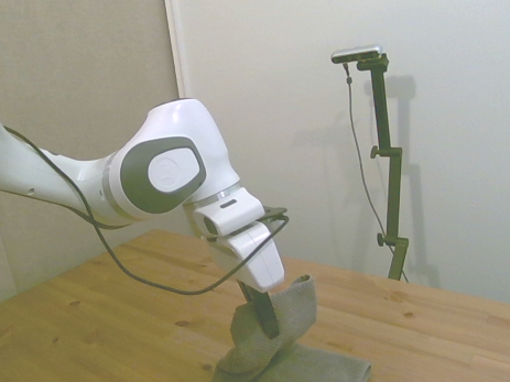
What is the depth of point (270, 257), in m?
0.515
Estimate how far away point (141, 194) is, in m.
0.485
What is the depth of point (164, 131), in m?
0.531
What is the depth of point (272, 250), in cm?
51.7
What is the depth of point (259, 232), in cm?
51.9
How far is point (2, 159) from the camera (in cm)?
47.2
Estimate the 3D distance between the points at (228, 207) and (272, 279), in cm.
10.0
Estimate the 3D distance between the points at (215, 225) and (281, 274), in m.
0.098
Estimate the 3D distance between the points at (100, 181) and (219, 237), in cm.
16.1
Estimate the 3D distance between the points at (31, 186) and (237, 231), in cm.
25.0
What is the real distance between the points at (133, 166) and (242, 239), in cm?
15.2
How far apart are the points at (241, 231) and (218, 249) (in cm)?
12.0
